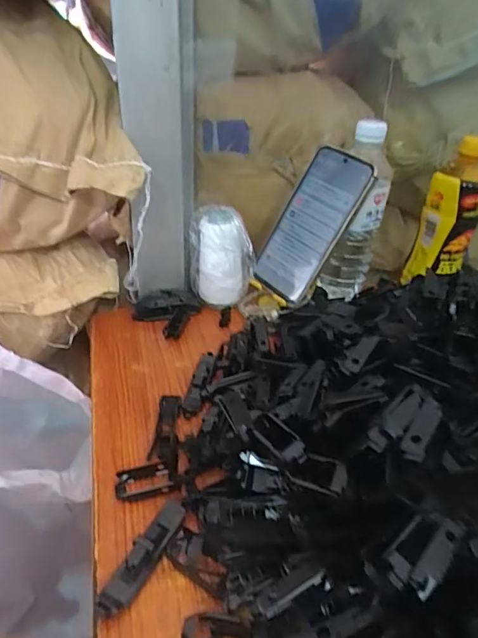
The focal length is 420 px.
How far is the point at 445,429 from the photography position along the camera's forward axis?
25.5 centimetres

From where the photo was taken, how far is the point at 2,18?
43.0 cm

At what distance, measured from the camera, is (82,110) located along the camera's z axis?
0.42 m

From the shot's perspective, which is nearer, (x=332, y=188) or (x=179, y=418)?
(x=179, y=418)

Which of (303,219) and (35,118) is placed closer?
(35,118)

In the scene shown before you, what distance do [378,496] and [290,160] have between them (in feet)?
1.39

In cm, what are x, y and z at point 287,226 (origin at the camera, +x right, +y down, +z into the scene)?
(5.5, -10.6, 48.0)

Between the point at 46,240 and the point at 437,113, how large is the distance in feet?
1.76

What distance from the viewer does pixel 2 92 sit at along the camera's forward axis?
0.38 metres

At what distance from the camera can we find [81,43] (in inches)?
17.89

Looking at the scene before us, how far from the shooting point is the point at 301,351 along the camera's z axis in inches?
16.37

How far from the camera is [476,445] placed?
244 millimetres

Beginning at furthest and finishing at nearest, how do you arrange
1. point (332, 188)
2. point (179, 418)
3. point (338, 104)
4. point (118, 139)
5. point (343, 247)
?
point (338, 104) > point (343, 247) > point (332, 188) > point (118, 139) > point (179, 418)

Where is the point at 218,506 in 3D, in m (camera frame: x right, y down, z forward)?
(-0.014, 0.128, 0.289)

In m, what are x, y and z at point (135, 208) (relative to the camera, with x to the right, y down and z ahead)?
(-0.100, -0.107, 0.408)

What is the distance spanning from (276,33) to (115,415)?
475 millimetres

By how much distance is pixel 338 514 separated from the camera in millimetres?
256

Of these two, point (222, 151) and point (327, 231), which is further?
point (222, 151)

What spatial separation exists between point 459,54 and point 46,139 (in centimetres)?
50.9

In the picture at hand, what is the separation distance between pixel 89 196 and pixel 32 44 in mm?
154

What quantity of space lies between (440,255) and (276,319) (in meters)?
0.23

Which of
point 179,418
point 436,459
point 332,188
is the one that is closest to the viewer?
point 436,459

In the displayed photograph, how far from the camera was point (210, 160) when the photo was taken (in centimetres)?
51.3
